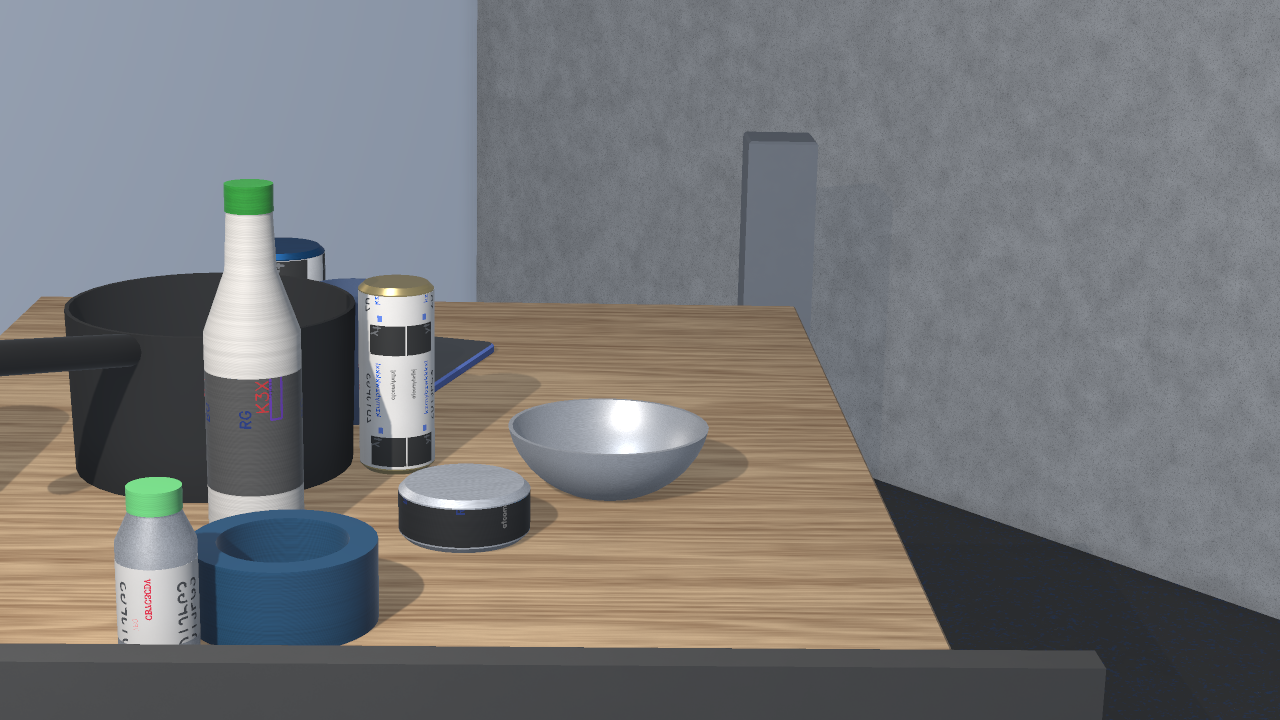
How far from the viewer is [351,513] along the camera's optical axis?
1410mm

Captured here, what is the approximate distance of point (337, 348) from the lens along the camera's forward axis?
57.49 inches

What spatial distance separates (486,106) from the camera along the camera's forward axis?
542.9 cm

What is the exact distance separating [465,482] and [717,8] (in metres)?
3.451

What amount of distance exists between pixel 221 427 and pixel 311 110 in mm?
3935

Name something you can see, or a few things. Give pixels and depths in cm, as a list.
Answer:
- can [464,508]: 132.9 cm

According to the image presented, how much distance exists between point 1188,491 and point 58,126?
101.29 inches

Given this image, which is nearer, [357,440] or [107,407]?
[107,407]

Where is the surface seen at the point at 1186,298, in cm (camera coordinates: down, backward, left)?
(-11.1, -383.7, -98.8)

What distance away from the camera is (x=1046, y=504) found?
4166mm

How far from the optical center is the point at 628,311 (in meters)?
1.988

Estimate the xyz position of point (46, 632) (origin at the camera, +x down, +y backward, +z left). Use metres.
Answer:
(0.154, -1.199, 0.335)

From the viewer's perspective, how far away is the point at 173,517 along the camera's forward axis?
113.8cm

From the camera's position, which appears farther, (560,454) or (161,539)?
(560,454)

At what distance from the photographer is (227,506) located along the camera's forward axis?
51.93 inches

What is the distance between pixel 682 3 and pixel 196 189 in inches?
48.30

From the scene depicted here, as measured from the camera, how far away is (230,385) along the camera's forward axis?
129.7 cm

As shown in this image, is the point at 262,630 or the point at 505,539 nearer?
the point at 262,630
